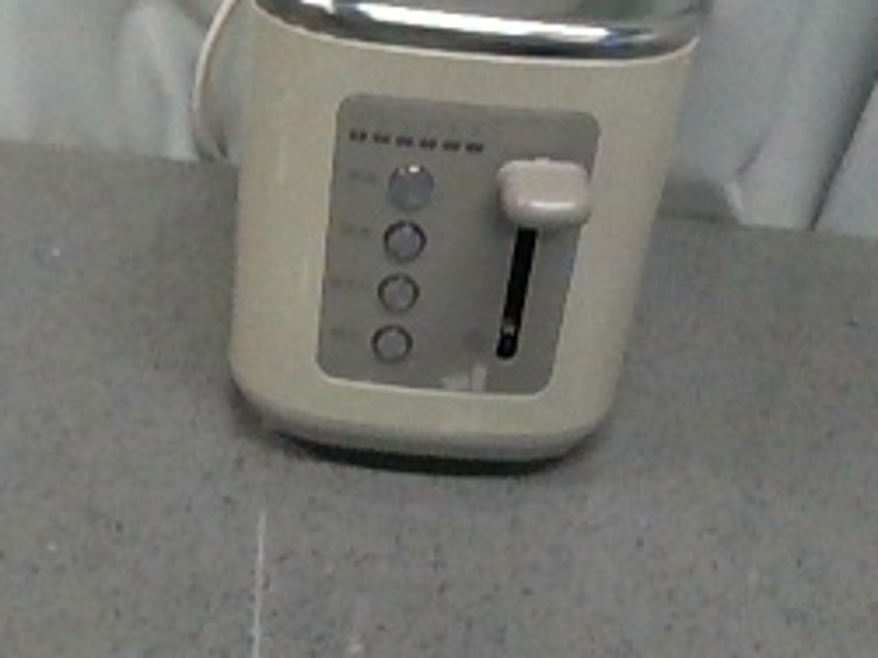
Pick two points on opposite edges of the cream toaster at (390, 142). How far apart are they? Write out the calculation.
Actual size ≈ 14.3 cm
Edge pixels: (241, 130), (666, 166)
Apparent size = √((666 − 241)² + (166 − 130)²) = 427 px
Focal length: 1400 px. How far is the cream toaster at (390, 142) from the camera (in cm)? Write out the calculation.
Depth = focal length × actual size ÷ apparent size = 1400 × 14.3 ÷ 427 = 46.9 cm
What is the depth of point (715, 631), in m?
0.472
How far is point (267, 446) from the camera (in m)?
0.544
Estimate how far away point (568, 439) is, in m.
0.522
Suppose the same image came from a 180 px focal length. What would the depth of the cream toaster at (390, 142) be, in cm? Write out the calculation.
Depth = focal length × actual size ÷ apparent size = 180 × 14.3 ÷ 427 = 6.0 cm
